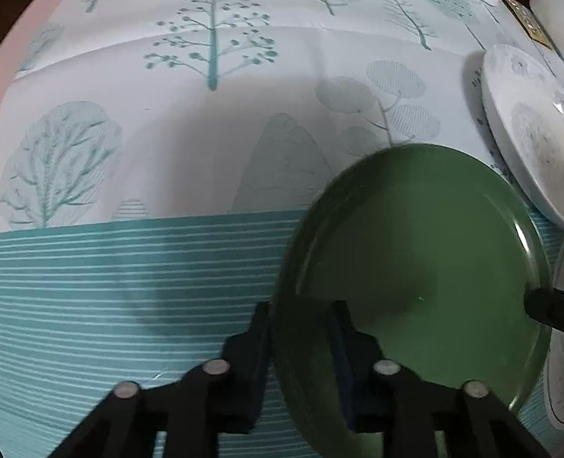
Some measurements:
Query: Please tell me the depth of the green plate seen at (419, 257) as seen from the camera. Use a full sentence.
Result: The distance between the lens and the green plate seen at (419, 257) is 135 millimeters.
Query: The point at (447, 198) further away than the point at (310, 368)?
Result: yep
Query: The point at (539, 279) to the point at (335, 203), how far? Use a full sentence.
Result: The 3D distance between the point at (539, 279) and the point at (335, 203) comes to 145 millimeters.
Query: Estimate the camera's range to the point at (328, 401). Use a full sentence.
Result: The camera is separated from the point at (328, 401) by 114 millimeters.
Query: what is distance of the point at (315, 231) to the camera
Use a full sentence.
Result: Relative to the camera, the point at (315, 231) sits at a depth of 125 millimeters.
